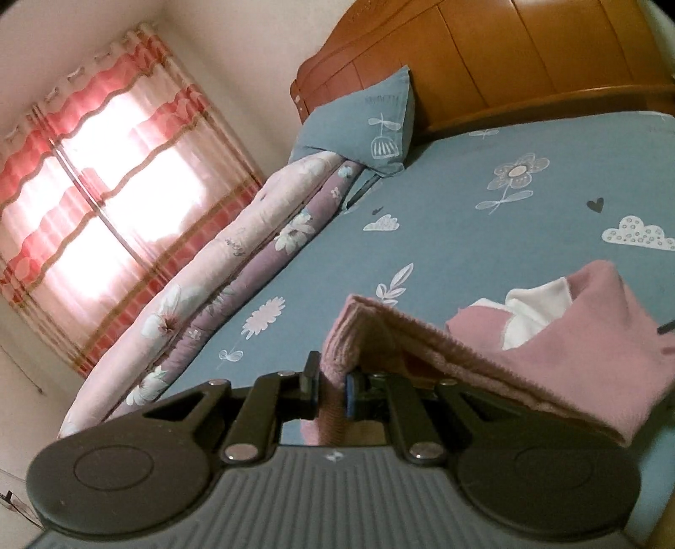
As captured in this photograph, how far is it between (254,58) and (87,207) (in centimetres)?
158.0

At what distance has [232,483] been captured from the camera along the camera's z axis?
49mm

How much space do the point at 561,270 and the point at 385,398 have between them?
0.401 m

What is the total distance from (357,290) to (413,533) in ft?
1.997

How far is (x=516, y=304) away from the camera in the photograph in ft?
1.025

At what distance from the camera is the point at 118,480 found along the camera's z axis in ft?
0.136

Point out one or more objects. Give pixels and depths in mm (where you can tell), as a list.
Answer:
- blue patterned bedsheet [443,203]: 693 mm
- curtained window [97,199]
- wooden headboard [485,55]: 669 mm
- blue pillow [371,123]: 999 mm
- rolled floral quilt [236,254]: 970 mm
- pink knitted sweater [569,359]

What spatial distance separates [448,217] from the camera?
2.086 ft

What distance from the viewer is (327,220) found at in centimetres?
107.4

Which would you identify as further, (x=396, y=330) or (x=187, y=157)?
(x=187, y=157)

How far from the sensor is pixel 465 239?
543mm

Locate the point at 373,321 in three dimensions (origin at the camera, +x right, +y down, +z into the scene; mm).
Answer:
(16, 14, 124)

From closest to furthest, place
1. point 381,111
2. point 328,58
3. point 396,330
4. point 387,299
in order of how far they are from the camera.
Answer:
point 396,330 < point 387,299 < point 381,111 < point 328,58

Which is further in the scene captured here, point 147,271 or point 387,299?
point 147,271

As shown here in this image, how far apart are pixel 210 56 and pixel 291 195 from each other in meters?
1.892

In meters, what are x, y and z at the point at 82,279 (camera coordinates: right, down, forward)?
(-1.872, -0.047, 1.793)

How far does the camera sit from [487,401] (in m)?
0.081

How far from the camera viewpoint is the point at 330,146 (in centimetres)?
113.2
